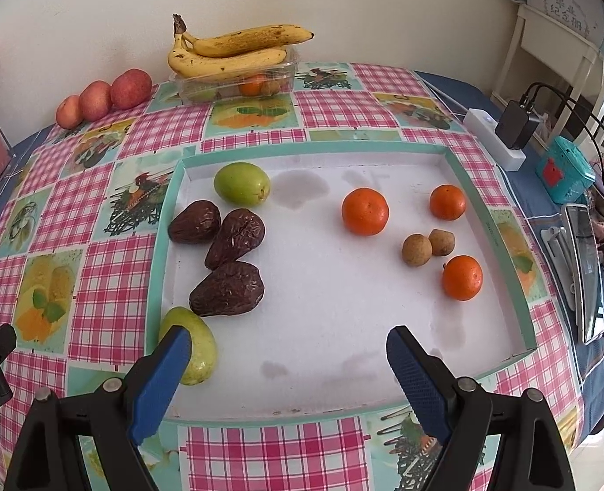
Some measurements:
Question: I want the depth gap: how far behind the point at <254, 296> is the power strip located at <494, 137>? Measure in cm. Round it.
Answer: 13

Question: From the camera's point of view, is the point at <201, 64> or the point at <86, 243> farther away?
Answer: point at <201, 64>

Question: The point at <86, 243> to the point at <201, 64>, how far? Measure in cm. Round it.
Answer: 27

Question: Estimate how far from the lens the point at <472, 58> is. Measure in cm. Round it.
Answer: 42

Question: what is distance of the point at <171, 145> to the camera
Measure in cm. Round it.
Answer: 29

Question: Is distance camera to the point at <273, 403> smaller than 8.8 cm?
Answer: No

Question: Depth to the point at <371, 396>, please. Measure in cm. Round it.
Answer: 16

